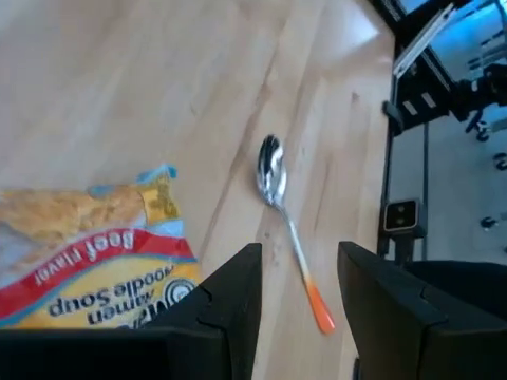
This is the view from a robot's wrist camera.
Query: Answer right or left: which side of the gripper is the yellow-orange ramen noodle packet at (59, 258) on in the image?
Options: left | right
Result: left
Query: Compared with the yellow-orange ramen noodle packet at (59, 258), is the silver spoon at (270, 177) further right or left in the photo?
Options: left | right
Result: right
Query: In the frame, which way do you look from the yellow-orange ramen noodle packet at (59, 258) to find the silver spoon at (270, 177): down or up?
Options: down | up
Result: up
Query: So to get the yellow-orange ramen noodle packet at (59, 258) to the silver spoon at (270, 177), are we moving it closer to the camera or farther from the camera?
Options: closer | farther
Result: farther
